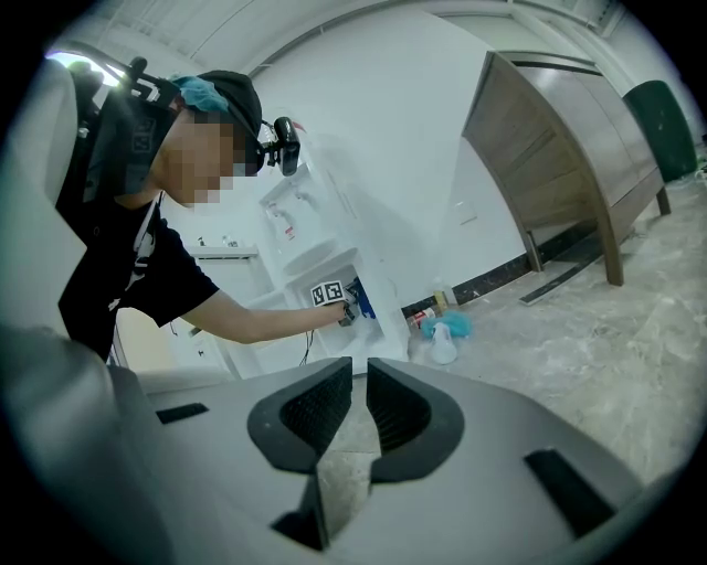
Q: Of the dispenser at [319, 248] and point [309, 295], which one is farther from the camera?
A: Point [309, 295] is further away.
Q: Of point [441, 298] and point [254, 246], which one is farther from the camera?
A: Point [254, 246] is further away.
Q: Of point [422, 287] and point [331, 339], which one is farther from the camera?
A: Point [422, 287] is further away.
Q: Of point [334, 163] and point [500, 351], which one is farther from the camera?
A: Point [334, 163] is further away.
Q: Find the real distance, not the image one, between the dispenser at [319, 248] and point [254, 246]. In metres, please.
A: Roughly 0.850 meters in a straight line.
